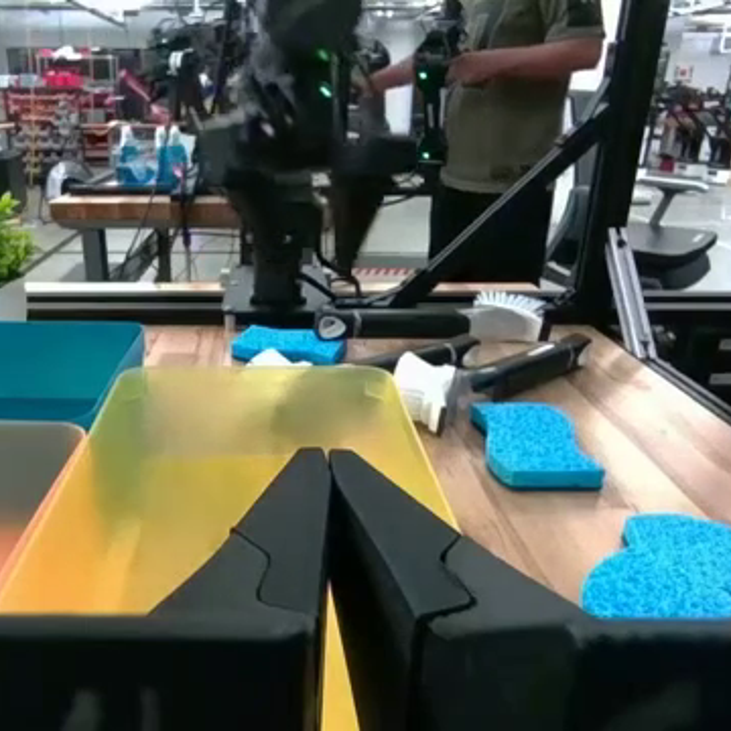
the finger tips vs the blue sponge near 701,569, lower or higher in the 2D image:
higher
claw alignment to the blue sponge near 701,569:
right 22.0 cm; down 16.7 cm
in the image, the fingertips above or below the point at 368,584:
above
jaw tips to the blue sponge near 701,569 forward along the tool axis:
20.0 cm
